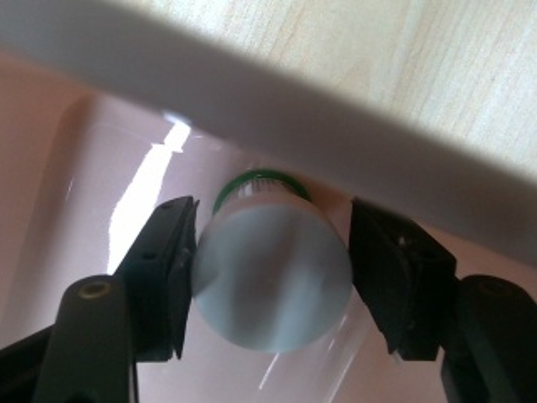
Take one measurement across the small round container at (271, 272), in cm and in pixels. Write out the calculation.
True span ≈ 3.5 cm
Edge pixels: (202, 312), (326, 221)
Apparent span = sqrt((326 - 202)^2 + (312 - 221)^2) = 154 px
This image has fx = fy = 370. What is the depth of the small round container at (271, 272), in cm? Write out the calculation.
Depth = focal length * true span / apparent span = 370 * 3.5 / 154 = 8.4 cm
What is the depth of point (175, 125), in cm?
13.5
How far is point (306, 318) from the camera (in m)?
0.082
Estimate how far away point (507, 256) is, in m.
0.149
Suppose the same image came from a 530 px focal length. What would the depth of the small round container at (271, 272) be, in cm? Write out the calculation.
Depth = focal length * true span / apparent span = 530 * 3.5 / 154 = 12.0 cm
